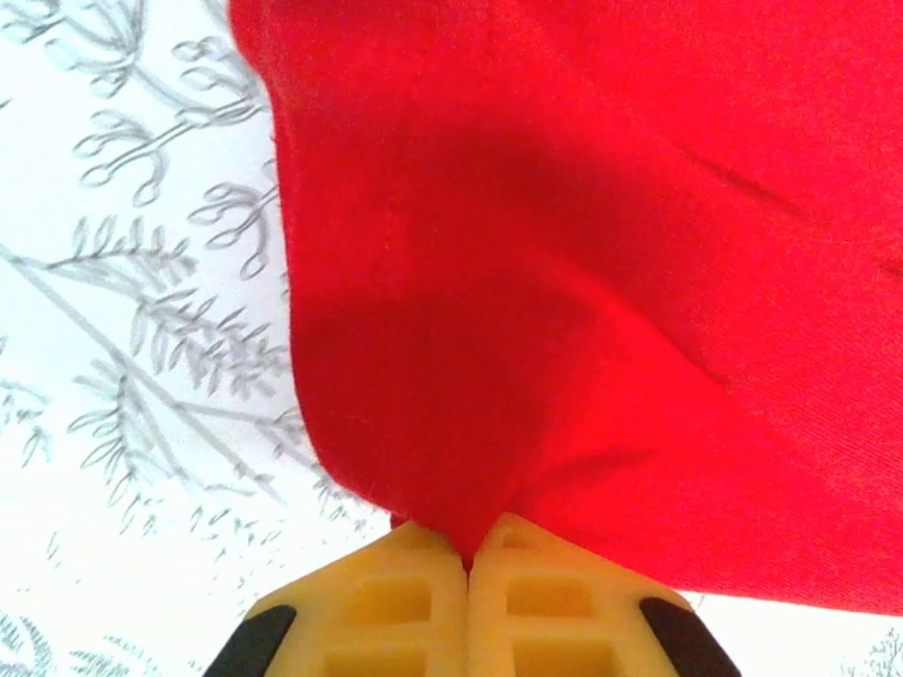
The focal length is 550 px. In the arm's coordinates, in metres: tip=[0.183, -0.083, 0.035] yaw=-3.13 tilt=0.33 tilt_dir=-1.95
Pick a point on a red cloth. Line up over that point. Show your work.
Red cloth: at (594, 232)
Where the gripper would land: (450, 481)
Error right in the image ~ 0.031 m
Error up in the image ~ 0.053 m
Image right, in the arm's axes = (cos(yaw), sin(yaw)) = (cos(-3.13), sin(-3.13)) = (-1.000, -0.012)
Image up, in the arm's axes = (-sin(yaw), cos(yaw)) = (0.012, -1.000)
Move = error right * image right + error up * image up = 0.031 * (-1.000, -0.012) + 0.053 * (0.012, -1.000) = (-0.030, -0.053) m
New position = tip + move = (0.183, -0.083) + (-0.030, -0.053) = (0.153, -0.136) m
Length of the move = sqrt((-0.030)**2 + (-0.053)**2) = 0.061 m
Lined up already (within 0.02 m)? 0.061 >= 0.02, so no
